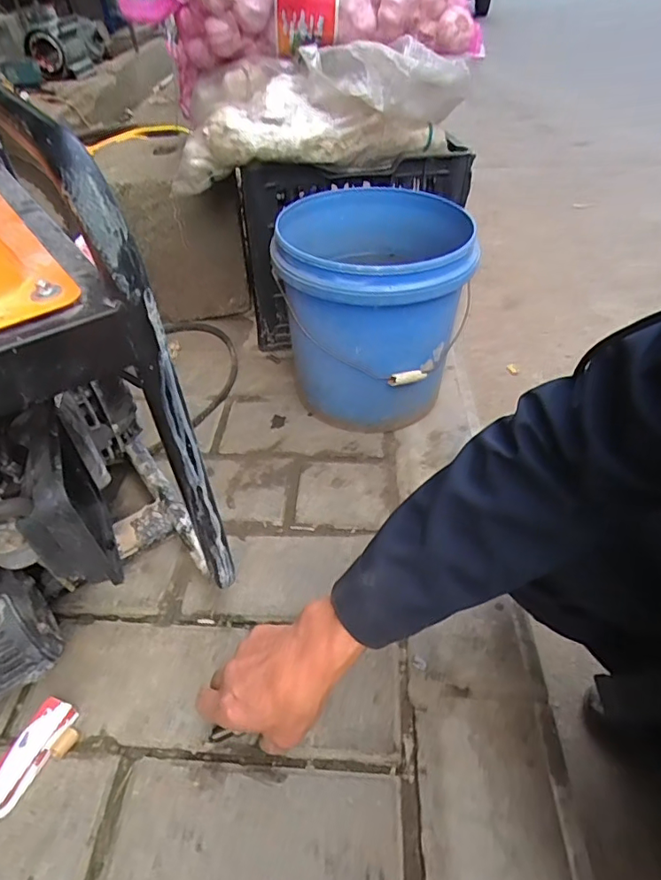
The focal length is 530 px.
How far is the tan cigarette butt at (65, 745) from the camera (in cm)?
47.3
